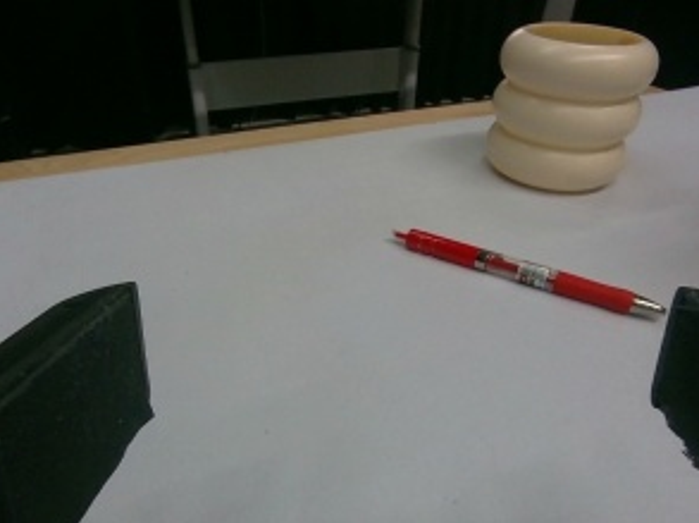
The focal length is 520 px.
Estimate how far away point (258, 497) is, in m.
0.180
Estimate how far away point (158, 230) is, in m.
0.325
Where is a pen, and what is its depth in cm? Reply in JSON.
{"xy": [535, 275], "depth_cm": 27.7}
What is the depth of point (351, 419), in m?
0.209
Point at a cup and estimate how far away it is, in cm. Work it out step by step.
Location: (580, 68)
Opposite edges: (494, 95), (637, 117)
Size in pixels = √((637 − 494)² + (117 − 95)²) = 145 px
Real size ≈ 9.8 cm
Distance = focal length × real size ÷ size in pixels = 520 × 9.8 ÷ 145 = 35.1 cm
